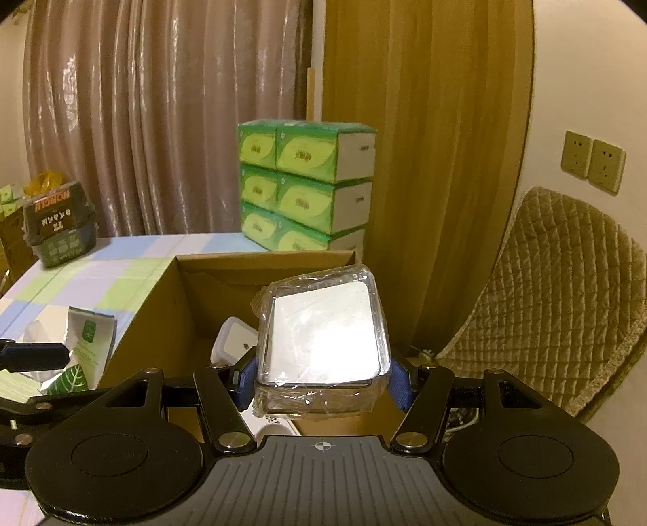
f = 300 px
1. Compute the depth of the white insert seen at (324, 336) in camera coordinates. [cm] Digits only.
13.2
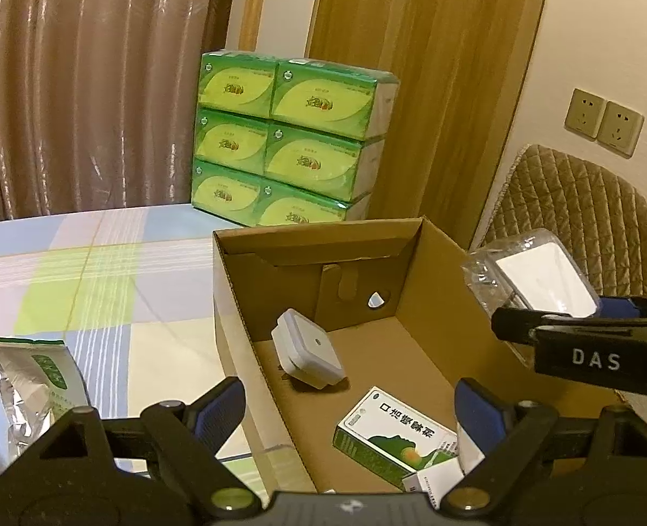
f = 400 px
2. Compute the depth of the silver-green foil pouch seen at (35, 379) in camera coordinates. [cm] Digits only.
24.5
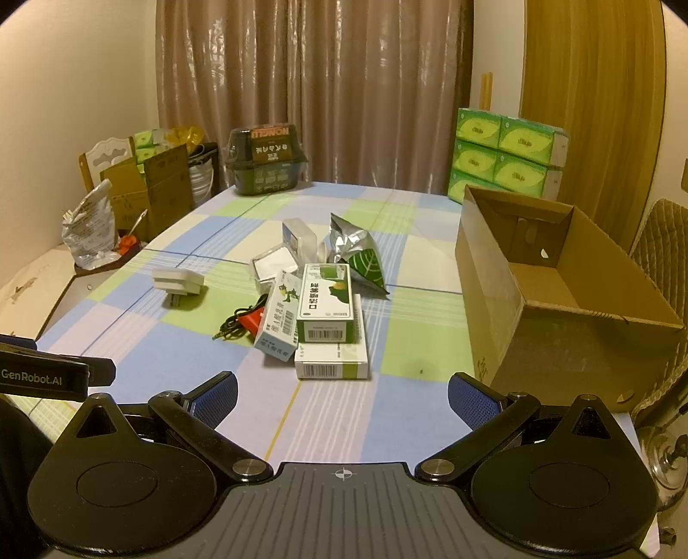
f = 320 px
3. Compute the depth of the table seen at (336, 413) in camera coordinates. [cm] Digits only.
28.2
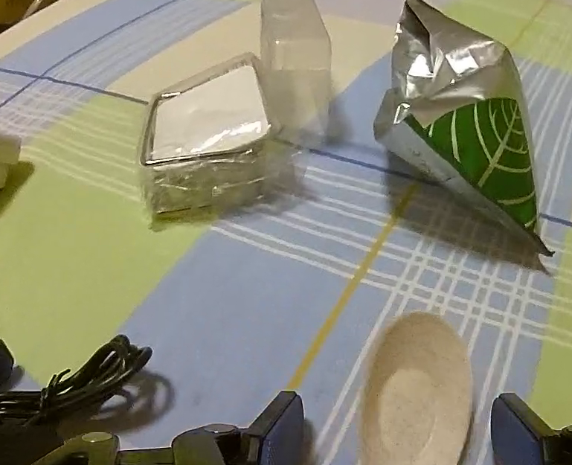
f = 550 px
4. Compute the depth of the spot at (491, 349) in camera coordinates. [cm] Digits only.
18.3
